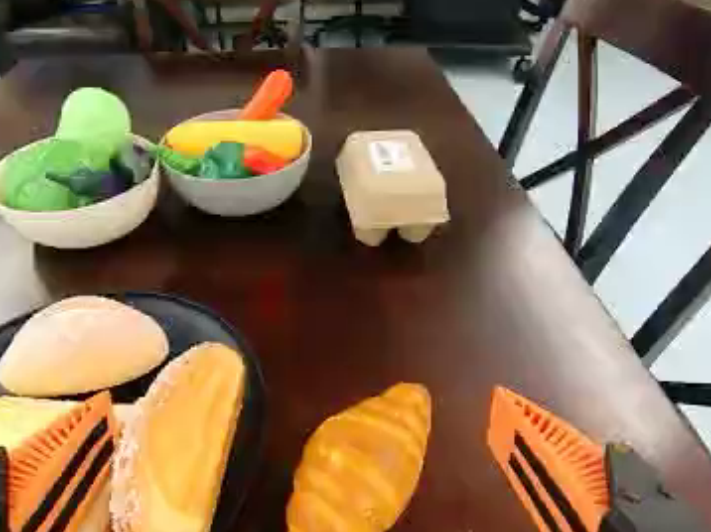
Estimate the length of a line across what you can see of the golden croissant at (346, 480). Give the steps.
Actual span ~ 6.2 cm
Endpoints: (303, 459), (404, 509)
Apparent span = sqrt((404 - 303)**2 + (509 - 459)**2) = 113 px
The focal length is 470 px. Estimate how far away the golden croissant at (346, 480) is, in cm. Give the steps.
Distance from the camera = focal length * actual span / apparent span = 470 * 6.2 / 113 = 25.8 cm
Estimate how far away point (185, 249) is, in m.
0.482
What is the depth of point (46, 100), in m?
0.773
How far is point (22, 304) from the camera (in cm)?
42.6
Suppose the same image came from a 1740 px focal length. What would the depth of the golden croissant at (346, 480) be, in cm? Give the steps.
Distance from the camera = focal length * actual span / apparent span = 1740 * 6.2 / 113 = 95.5 cm
